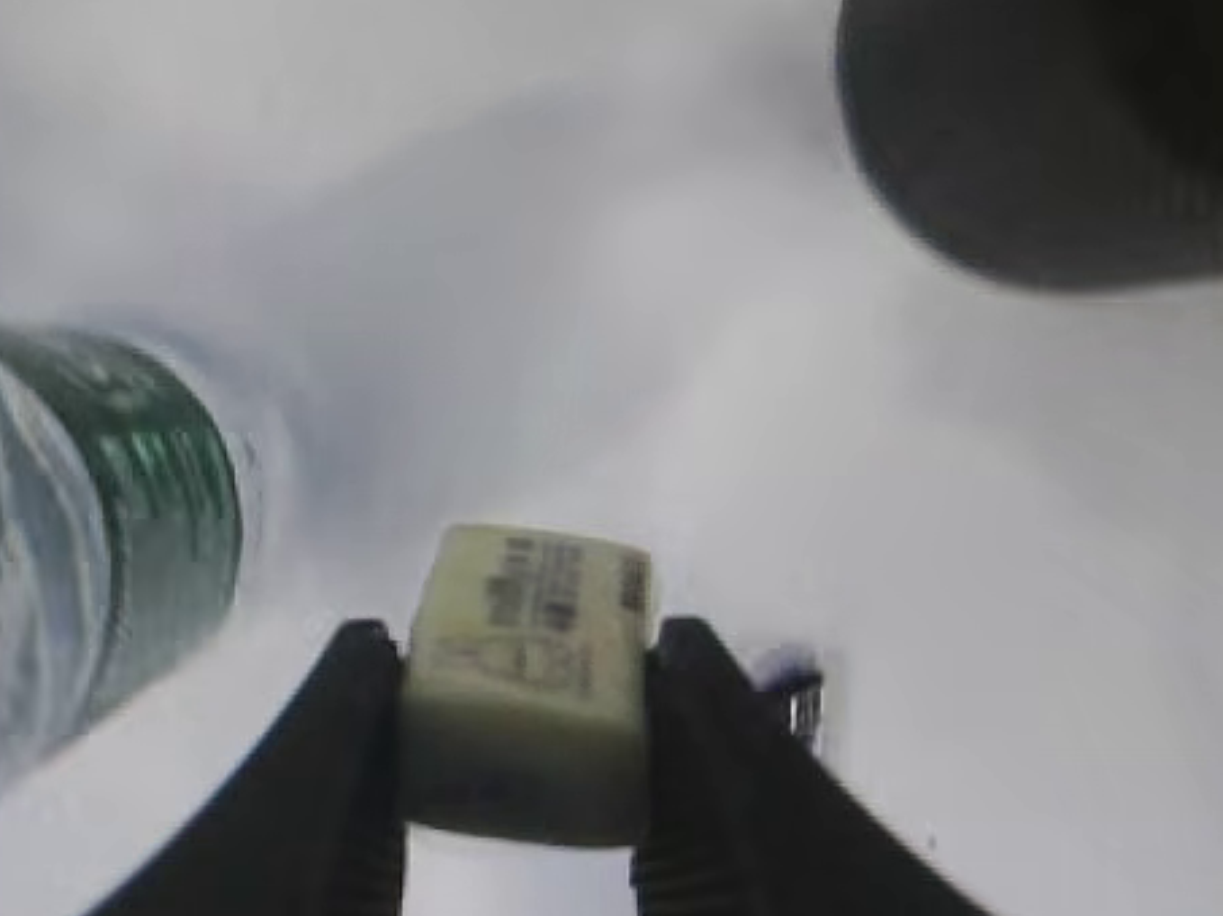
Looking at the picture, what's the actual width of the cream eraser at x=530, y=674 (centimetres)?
About 1.9cm.
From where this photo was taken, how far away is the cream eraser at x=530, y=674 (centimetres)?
Estimated at 10.7cm.
